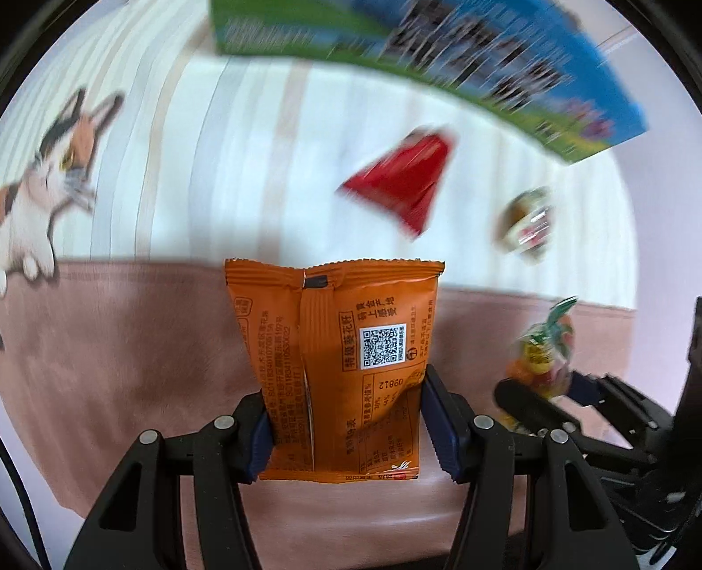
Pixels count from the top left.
Depth to the point at [134, 231], please. Answer: 12.3 centimeters
The point at [391, 429] — depth? Answer: 9.2 centimeters
Estimate, in the real 3D scene, the distance from the point at [290, 222] to the point at [134, 231]. Answer: 9.9 centimeters
does the camera sit more than 50 centimeters from the point at [552, 265]
Answer yes or no. Answer: No
Which is closer to where the photo was taken from, the point at [272, 396] or the point at [290, 222]? Answer: The point at [272, 396]
What's the distance to the point at [406, 426] from the camera position? Answer: 9.5 centimeters
